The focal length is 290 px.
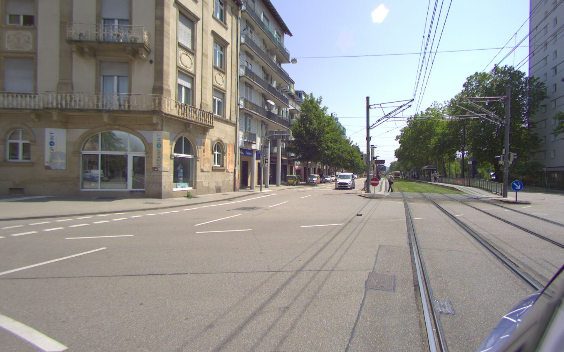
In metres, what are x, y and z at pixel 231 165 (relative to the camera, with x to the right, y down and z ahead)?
(-3.83, -0.61, 24.06)

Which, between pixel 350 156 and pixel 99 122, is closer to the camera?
pixel 99 122

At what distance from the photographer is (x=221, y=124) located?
22639 millimetres

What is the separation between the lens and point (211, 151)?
69.8 ft

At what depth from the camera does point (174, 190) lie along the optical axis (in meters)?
17.7

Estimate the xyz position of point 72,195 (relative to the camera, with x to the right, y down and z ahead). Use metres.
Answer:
(-11.51, 1.25, 16.33)

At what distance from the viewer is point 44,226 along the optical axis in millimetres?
8646

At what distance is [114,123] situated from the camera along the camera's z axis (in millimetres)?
16445

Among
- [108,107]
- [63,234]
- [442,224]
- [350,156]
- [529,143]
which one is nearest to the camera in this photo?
[63,234]

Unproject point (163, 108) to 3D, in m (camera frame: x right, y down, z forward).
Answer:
(-6.55, -3.51, 16.69)

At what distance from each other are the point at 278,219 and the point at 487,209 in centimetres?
980

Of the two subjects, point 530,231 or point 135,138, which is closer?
point 530,231

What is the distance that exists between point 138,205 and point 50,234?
6.57 m

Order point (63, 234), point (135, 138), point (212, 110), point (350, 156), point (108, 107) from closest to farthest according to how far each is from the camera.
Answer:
1. point (63, 234)
2. point (108, 107)
3. point (135, 138)
4. point (212, 110)
5. point (350, 156)

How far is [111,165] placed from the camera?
21.8m

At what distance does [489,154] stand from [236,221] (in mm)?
59414

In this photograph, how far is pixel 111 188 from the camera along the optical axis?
665 inches

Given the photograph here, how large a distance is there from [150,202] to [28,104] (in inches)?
355

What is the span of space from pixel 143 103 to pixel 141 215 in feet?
23.6

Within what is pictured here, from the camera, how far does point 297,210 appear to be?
1247 cm

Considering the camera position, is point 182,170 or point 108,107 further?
point 182,170

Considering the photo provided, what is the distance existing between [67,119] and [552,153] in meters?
69.3

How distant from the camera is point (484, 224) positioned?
8.71 metres
